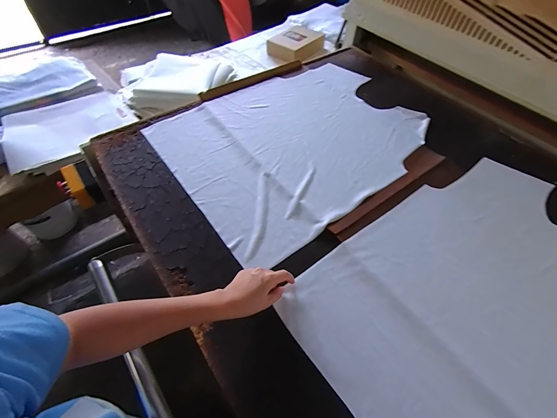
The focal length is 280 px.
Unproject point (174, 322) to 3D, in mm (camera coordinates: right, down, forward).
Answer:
(-146, 159, 386)

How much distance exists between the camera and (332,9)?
5.970ft

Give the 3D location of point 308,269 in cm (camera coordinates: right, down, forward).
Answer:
(5.9, 12.2, 56.4)

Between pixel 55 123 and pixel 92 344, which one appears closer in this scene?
pixel 92 344

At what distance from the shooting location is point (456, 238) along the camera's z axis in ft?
2.043

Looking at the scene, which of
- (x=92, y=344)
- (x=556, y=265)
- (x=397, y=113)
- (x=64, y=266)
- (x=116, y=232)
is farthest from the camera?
(x=116, y=232)

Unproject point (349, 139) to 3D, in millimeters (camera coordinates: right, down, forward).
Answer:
(200, -199, 806)

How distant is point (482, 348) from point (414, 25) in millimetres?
1015

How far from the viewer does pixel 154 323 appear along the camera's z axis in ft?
1.208

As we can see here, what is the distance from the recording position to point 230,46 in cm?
174.3

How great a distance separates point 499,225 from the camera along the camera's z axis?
2.166ft

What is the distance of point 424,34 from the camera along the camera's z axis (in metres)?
0.979

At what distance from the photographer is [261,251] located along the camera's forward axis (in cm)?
58.1

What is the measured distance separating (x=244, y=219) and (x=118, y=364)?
0.345m

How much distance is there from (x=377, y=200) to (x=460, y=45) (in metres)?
0.657

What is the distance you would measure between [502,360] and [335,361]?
11.43 inches

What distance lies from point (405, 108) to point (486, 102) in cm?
34.2

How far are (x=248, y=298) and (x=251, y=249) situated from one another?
0.150 m

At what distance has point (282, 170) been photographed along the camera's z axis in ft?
2.356

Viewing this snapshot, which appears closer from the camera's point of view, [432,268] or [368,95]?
[432,268]

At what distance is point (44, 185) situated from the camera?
36.58 inches

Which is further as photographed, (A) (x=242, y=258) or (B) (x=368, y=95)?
(B) (x=368, y=95)

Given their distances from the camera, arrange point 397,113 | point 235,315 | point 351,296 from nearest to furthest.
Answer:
point 235,315 → point 351,296 → point 397,113
